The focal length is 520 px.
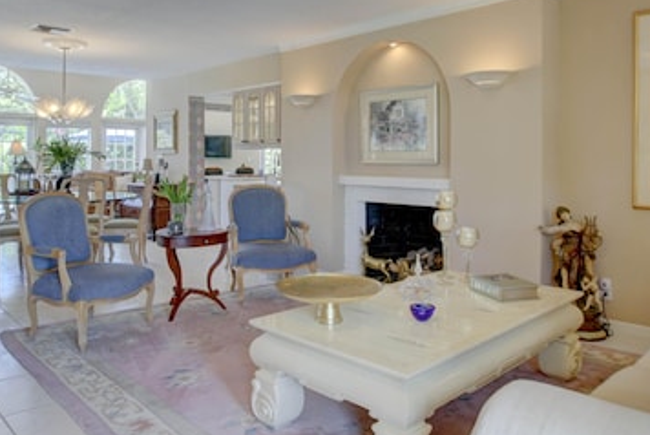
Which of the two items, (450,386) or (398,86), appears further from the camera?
(398,86)

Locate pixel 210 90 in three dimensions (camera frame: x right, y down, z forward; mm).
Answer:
(-1724, -1929, 7630)

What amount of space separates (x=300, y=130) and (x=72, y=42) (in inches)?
117

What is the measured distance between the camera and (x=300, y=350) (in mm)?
2300

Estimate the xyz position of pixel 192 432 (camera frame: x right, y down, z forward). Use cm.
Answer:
(-60, 96, 247)

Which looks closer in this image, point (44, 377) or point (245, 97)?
point (44, 377)

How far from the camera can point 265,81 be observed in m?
6.56

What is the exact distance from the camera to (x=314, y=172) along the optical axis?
18.5 ft

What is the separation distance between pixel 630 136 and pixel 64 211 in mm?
4032

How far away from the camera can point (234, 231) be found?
177 inches

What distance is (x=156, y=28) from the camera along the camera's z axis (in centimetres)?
522

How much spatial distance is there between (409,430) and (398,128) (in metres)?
3.47

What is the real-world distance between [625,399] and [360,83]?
13.5 ft

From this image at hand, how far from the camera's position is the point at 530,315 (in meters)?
2.57

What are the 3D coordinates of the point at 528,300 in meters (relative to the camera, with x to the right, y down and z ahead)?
(1.07, 0.42, 2.82)

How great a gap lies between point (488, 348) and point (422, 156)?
272 cm

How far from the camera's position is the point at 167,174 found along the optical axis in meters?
8.90

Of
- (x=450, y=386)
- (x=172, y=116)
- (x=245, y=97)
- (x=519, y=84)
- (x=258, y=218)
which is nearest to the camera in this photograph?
(x=450, y=386)

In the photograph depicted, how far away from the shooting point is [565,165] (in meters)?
4.03

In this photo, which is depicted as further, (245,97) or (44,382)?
(245,97)

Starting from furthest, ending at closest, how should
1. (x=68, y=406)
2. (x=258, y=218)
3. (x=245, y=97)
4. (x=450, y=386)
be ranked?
(x=245, y=97)
(x=258, y=218)
(x=68, y=406)
(x=450, y=386)

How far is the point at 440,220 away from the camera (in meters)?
2.80

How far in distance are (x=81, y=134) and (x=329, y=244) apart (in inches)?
247
